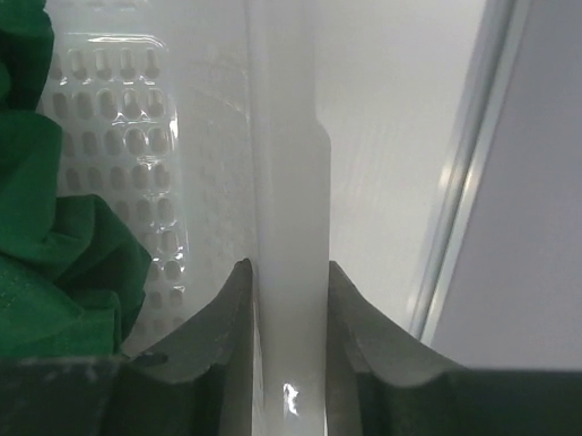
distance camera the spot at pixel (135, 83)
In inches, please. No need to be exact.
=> Around 8 in.
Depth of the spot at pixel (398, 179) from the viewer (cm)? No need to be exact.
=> Depth: 23 cm.
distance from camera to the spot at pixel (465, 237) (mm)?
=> That's 253 mm.
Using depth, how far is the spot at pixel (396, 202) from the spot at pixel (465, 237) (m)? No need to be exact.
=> They're about 0.05 m apart.
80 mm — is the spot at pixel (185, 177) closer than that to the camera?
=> no
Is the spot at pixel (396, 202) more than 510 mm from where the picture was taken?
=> no
